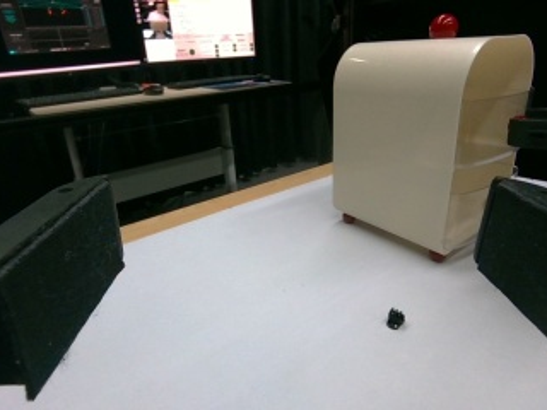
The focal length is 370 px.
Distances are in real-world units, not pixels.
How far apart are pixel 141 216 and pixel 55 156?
53.8 cm

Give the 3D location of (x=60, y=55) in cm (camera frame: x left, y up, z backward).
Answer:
(83.2, 58.5, -143.8)

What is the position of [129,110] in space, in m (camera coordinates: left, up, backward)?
(0.465, 0.305, -1.190)

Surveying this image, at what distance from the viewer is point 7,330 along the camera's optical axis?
0.062m

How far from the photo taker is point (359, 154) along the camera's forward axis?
1.362 feet

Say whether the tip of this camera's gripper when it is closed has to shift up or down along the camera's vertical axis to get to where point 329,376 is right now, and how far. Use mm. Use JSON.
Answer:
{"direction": "down", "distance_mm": 117}

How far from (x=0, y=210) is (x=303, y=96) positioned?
6.612 feet

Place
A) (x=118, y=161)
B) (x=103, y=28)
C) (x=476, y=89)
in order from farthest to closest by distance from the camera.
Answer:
(x=118, y=161)
(x=103, y=28)
(x=476, y=89)

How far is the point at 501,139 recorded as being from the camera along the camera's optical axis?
0.351m

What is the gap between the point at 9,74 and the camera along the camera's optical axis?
1.357m

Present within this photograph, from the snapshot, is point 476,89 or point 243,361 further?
point 476,89

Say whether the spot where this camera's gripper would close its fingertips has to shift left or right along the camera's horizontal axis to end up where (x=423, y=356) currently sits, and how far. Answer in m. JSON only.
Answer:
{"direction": "right", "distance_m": 0.099}

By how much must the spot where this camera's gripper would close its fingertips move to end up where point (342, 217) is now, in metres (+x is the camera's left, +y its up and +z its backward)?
(-0.081, -0.015, -0.372)

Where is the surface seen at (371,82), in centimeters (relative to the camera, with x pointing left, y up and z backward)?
(-10.0, 12.5, -37.9)

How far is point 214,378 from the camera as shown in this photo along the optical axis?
0.261 metres

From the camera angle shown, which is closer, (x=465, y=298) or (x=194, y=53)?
(x=465, y=298)

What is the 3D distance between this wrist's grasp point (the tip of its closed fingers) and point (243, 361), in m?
0.202

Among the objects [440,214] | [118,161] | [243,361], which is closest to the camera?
[243,361]

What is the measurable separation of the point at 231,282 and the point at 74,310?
11.68 inches

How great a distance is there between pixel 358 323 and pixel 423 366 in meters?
0.060

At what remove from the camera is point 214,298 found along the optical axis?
13.75 inches

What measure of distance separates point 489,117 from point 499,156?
0.154 feet

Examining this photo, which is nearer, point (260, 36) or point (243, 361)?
point (243, 361)

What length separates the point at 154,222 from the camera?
0.553 m

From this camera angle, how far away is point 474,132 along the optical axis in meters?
0.328

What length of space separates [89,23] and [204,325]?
157.7cm

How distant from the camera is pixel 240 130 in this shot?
250.2 centimetres
